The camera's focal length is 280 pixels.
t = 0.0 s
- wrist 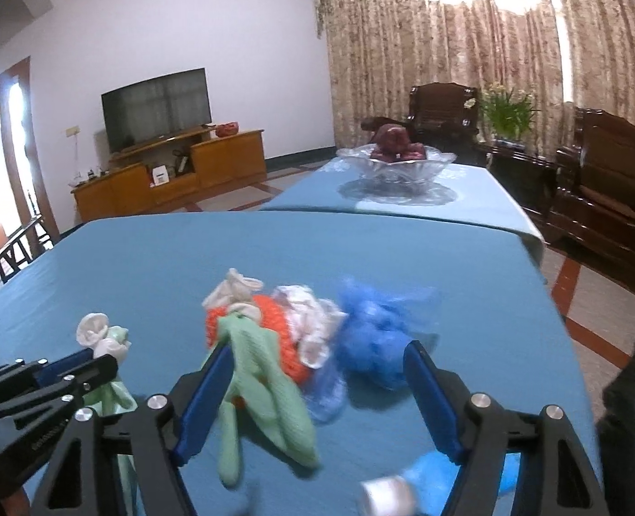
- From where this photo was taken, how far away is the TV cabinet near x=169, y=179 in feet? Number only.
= 8.1
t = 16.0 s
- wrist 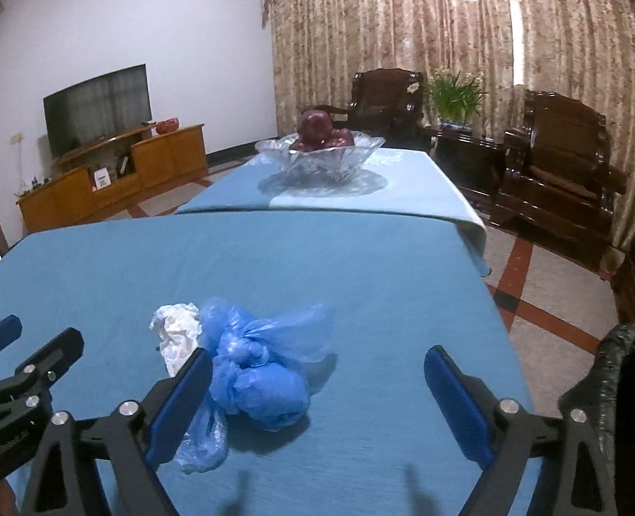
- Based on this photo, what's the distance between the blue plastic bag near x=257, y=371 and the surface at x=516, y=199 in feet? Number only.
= 5.7
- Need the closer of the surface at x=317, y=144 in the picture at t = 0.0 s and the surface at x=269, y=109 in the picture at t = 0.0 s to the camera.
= surface at x=269, y=109 in the picture at t = 0.0 s
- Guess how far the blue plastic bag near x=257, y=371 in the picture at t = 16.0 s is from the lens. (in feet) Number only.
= 0.5
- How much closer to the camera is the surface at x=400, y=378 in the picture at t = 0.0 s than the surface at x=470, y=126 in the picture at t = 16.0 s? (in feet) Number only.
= 4.8
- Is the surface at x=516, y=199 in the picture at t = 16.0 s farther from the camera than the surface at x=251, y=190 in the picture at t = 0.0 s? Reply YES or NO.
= NO
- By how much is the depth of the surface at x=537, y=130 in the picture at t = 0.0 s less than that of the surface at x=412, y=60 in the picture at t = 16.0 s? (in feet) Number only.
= 1.3
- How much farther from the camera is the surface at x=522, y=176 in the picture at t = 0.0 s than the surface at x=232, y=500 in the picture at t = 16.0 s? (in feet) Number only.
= 4.7
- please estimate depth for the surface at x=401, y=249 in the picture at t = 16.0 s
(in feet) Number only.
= 1.1
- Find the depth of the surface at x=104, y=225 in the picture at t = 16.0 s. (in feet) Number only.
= 1.6
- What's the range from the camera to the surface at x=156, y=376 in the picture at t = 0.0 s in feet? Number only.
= 0.7
